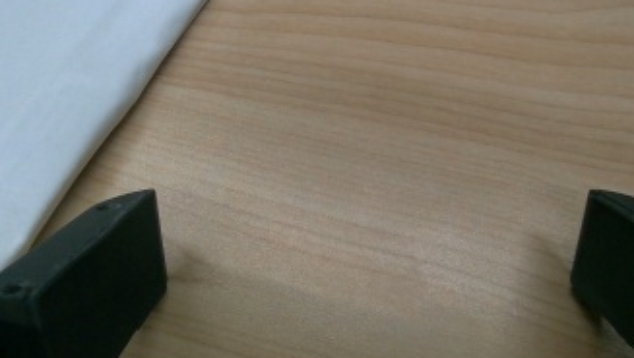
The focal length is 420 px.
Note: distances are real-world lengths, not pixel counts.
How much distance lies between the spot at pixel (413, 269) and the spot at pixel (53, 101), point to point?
11.1 cm.
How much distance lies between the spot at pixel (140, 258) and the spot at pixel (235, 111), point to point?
5.5 cm.
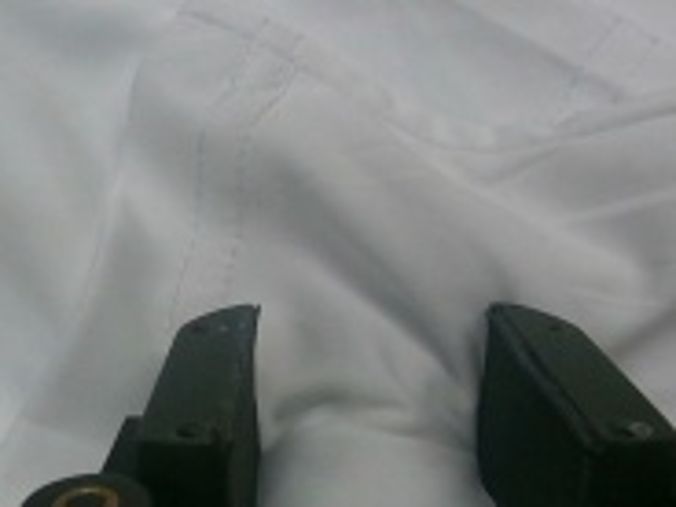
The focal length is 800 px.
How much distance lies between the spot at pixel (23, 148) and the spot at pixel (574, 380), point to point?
9.4 cm.
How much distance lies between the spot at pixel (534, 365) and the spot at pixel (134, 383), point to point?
4.8 cm.
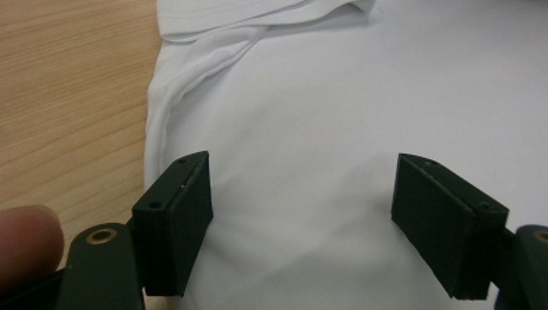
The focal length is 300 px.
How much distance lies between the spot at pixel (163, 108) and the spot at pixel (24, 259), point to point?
6.7 cm.
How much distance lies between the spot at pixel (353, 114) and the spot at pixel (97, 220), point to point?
10.2 cm.
